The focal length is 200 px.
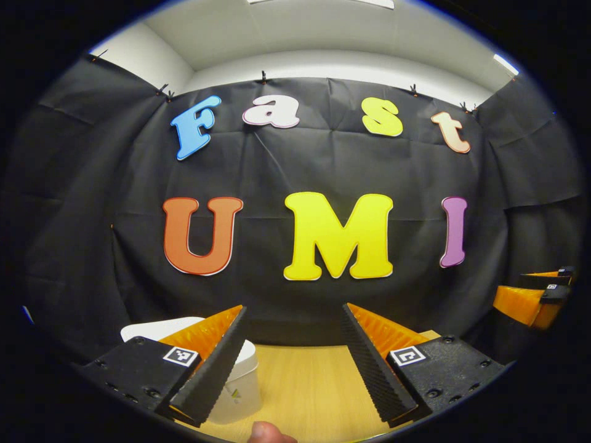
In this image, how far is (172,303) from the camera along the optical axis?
0.564 meters

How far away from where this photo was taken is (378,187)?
0.606 meters

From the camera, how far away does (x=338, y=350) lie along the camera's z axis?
0.562 meters

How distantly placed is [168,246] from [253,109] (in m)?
0.700

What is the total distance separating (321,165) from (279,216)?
242 millimetres

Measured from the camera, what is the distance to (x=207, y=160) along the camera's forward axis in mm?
653

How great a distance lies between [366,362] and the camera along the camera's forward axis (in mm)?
75

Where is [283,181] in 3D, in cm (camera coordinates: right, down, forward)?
(-3.9, -14.8, 62.2)

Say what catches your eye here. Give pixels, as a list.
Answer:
- white bin [243,381]

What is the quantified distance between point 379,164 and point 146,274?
0.981 meters

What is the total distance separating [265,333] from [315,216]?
1.570ft

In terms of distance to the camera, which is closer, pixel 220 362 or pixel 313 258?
pixel 220 362

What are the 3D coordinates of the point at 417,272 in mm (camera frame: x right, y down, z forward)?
(400, 187, 540)

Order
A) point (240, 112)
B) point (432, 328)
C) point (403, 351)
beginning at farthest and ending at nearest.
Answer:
point (240, 112)
point (432, 328)
point (403, 351)

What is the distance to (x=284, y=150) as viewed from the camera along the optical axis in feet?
2.129

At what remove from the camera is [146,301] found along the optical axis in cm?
56.8

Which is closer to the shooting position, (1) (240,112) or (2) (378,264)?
(2) (378,264)

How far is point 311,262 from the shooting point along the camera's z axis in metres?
0.571
